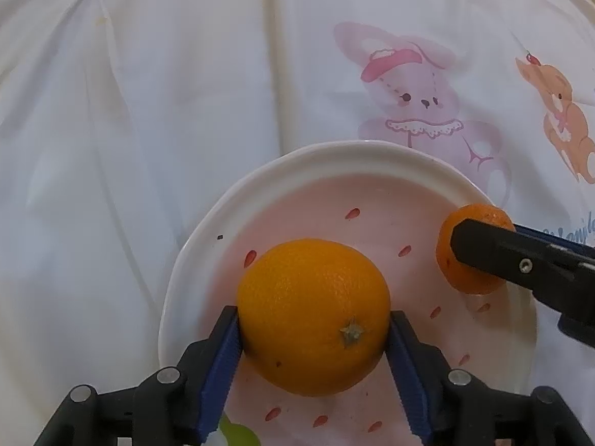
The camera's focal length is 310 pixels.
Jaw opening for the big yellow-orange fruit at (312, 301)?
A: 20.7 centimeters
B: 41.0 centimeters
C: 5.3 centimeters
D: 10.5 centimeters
C
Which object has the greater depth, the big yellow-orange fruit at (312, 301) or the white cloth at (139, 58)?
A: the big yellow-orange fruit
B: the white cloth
B
